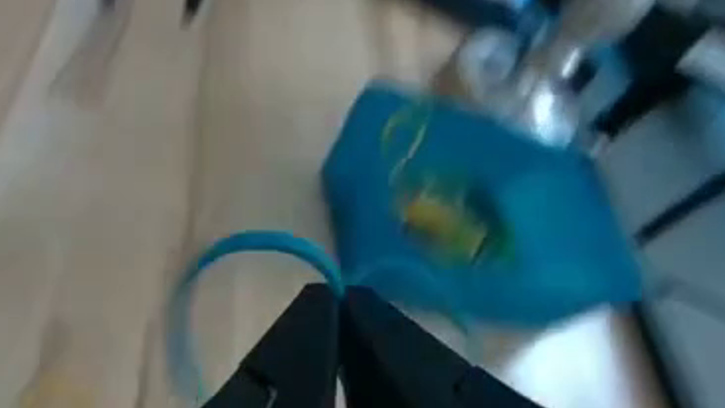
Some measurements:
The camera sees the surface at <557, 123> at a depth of 22.1 inches.
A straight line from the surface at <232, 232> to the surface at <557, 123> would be 12.8 inches long.
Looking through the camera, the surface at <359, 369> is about 3.5 inches away.
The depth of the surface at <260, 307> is 13.0 inches.
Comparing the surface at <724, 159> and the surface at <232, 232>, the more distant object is the surface at <724, 159>.
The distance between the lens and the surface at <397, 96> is 15.7 inches.
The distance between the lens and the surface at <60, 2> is 14.9 inches.
